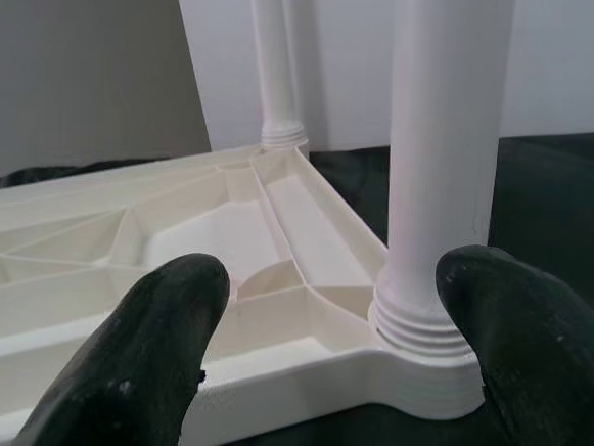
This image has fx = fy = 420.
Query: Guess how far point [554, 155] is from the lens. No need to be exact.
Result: ~37 centimetres
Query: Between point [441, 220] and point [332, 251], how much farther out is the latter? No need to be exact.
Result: ~13 centimetres
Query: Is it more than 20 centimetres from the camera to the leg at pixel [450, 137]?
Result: no
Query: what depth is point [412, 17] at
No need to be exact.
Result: ~12 centimetres
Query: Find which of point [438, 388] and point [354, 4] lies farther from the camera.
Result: point [354, 4]
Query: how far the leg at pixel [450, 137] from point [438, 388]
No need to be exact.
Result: ~9 centimetres
